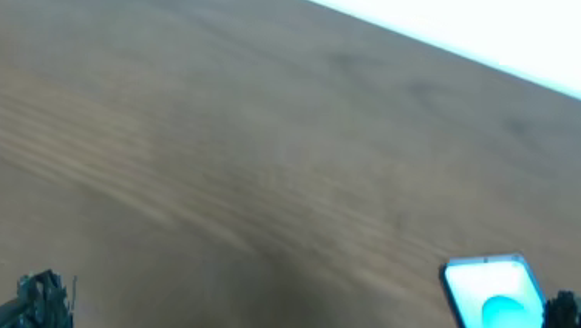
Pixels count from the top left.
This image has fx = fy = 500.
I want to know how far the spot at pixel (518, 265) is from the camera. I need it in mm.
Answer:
Maybe 389 millimeters.
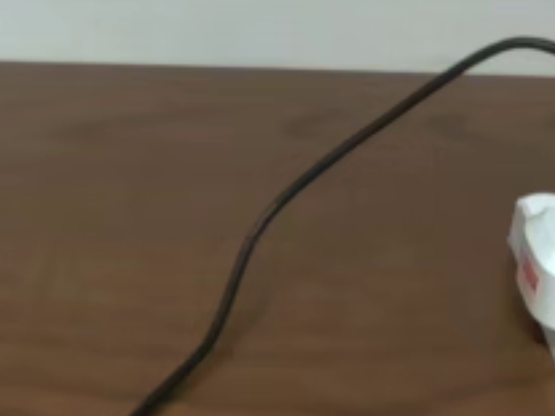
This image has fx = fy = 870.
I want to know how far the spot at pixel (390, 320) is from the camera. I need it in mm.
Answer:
Maybe 379 millimeters.
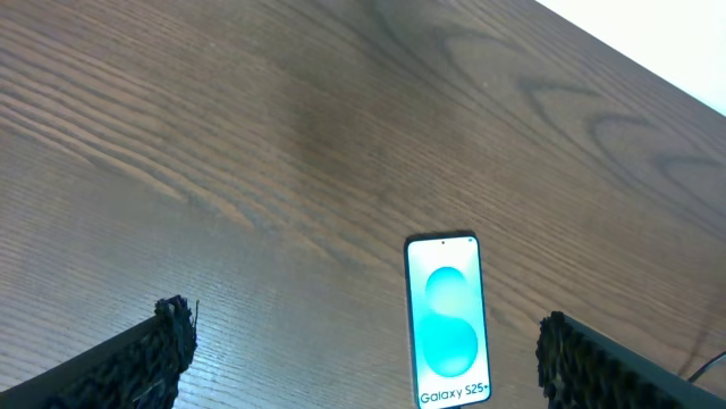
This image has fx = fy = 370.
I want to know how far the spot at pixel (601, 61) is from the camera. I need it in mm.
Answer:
Maybe 433 millimeters.
